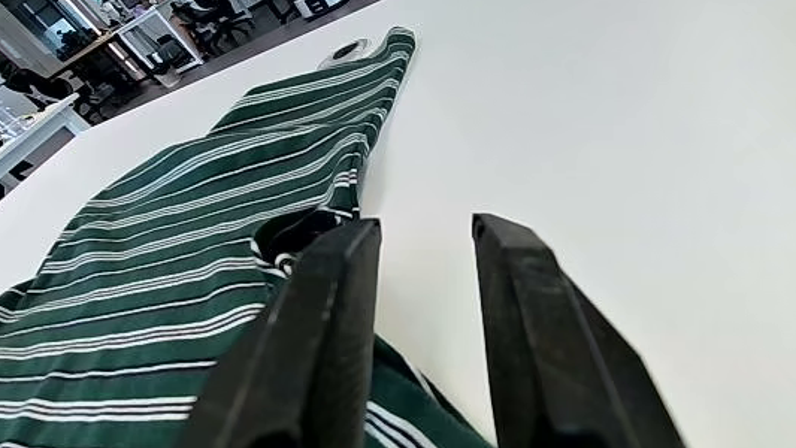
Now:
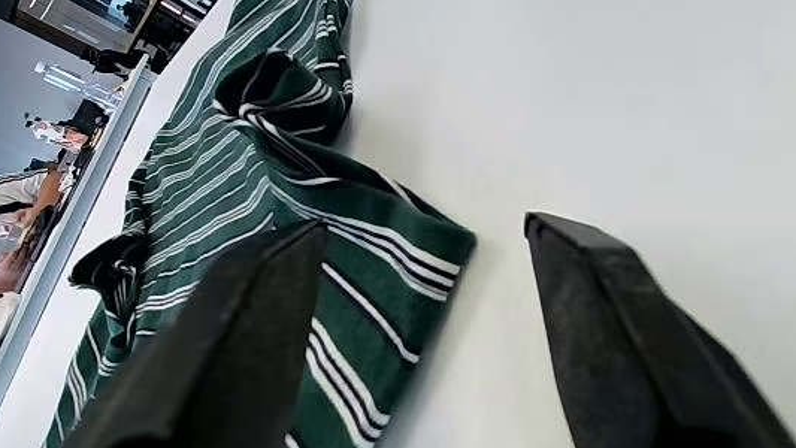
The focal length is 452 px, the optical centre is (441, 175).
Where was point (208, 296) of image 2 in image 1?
on the gripper
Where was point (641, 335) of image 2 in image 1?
on the gripper
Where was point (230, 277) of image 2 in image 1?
on the gripper
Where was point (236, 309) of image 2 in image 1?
on the gripper
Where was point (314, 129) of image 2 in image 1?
hidden
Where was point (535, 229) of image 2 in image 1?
on the gripper
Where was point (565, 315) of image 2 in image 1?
on the gripper
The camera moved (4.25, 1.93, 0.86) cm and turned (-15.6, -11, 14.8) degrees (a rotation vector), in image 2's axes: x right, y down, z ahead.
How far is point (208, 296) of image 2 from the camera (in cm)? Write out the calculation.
Same point in image 1: it moves with the camera, so can't triangulate
Estimated depth ~ 6.6 cm
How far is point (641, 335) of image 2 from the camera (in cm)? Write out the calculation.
Same point in image 1: it moves with the camera, so can't triangulate
Estimated depth ~ 6.0 cm
